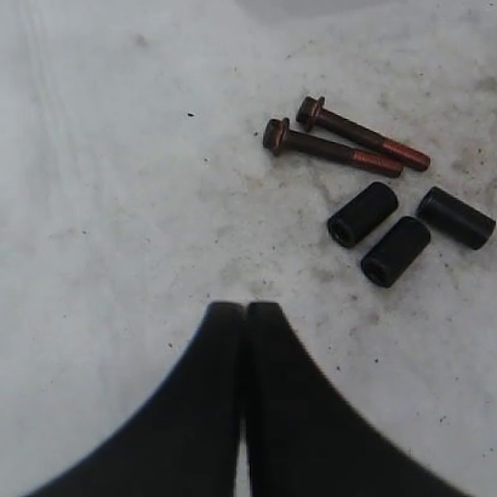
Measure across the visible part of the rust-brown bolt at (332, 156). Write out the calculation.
Real size ~ 6.2 cm
Opposite edges: (266, 131), (375, 173)
Size in the image = sqrt((375 - 266)**2 + (173 - 131)**2) = 117 px
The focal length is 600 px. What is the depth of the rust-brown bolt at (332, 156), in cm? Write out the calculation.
Depth = focal length * real size / size in the image = 600 * 6.2 / 117 = 31.8 cm
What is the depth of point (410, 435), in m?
0.25
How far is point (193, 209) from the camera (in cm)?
28.8
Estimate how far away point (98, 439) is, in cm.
23.4
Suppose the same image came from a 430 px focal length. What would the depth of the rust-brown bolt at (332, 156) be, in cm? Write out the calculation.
Depth = focal length * real size / size in the image = 430 * 6.2 / 117 = 22.8 cm
